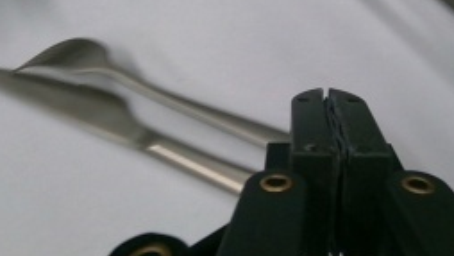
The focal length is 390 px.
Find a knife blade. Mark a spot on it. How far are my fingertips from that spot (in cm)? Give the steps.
Where the fingertips would meet: at (316, 114), depth ≈ 11.2 cm
Knife blade: at (81, 104), depth ≈ 18.7 cm
Ahead = object depth − fingertip depth = 18.7 − 11.2 = 7.5 cm
Right of the fingertips ≈ -10.8 cm
Down from the fingertips ≈ 0.0 cm
Total distance = √(ahead² + right² + down²) = √(7.5² + (-10.8)² + 0.0²) = 13.1 cm
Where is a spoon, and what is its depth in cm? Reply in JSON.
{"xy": [79, 56], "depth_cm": 18.4}
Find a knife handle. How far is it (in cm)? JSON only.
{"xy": [224, 174], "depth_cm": 15.9}
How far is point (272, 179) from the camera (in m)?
0.071
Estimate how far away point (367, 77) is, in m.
0.180
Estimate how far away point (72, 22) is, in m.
0.221
